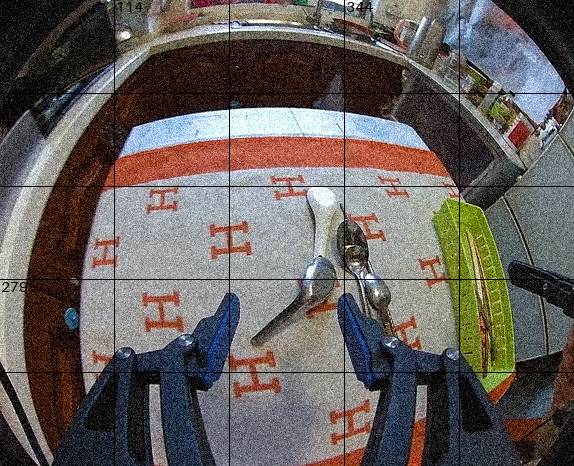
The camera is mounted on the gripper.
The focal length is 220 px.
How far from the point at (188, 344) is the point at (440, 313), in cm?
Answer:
30.3
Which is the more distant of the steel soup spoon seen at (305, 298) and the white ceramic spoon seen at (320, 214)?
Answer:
white ceramic spoon
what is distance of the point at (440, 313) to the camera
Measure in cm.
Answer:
23.6
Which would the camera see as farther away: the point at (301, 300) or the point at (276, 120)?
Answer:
point at (276, 120)
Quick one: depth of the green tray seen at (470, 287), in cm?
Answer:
21.2
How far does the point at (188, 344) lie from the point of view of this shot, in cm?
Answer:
7.5
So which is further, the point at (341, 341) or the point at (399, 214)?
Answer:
point at (399, 214)
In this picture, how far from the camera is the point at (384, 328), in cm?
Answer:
21.8
